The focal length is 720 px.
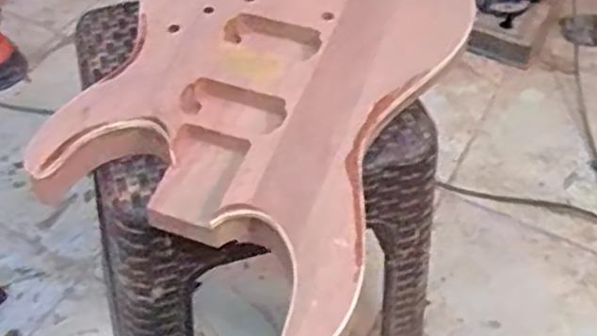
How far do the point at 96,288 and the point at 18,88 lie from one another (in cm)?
45.4

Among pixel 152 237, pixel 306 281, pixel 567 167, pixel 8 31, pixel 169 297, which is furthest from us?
pixel 8 31

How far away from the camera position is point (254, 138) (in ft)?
1.78

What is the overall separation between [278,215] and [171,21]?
221 mm

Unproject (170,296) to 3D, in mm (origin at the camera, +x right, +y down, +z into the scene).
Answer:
(-110, 110, 617)

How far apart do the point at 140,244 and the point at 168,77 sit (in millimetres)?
135

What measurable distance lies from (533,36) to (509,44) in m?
0.05

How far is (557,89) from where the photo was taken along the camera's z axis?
4.226 ft

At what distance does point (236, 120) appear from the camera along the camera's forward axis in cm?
57.1

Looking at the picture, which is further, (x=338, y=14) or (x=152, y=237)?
(x=338, y=14)

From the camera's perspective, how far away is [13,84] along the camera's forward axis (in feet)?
4.18

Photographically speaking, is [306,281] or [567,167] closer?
[306,281]

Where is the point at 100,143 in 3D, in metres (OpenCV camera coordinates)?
(-0.156, -0.019, 0.555)

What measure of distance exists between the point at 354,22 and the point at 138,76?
19.0 cm

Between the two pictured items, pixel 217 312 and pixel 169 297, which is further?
pixel 217 312

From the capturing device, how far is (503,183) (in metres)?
1.16

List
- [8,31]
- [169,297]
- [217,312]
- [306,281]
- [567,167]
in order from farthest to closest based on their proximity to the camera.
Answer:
[8,31] > [567,167] > [217,312] > [169,297] > [306,281]

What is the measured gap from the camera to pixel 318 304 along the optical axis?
461mm

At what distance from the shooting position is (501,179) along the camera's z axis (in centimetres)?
116.5

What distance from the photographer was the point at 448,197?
113.1 cm

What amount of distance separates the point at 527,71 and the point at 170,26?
87.2 centimetres

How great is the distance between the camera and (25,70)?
4.238 ft

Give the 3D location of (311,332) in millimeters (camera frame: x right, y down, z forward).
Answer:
(7, 100, 447)
